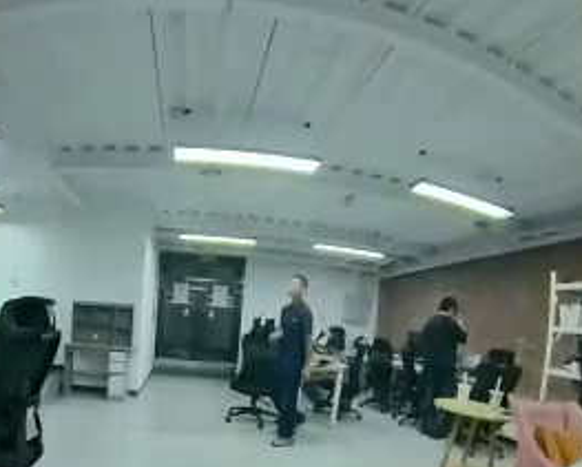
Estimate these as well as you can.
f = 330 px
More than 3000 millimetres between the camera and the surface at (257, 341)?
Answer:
yes
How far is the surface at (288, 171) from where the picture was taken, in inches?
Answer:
149.0 inches
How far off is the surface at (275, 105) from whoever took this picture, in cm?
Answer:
277.5 centimetres
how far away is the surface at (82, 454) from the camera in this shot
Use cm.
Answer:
163.3 centimetres
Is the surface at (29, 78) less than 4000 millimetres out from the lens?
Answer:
yes
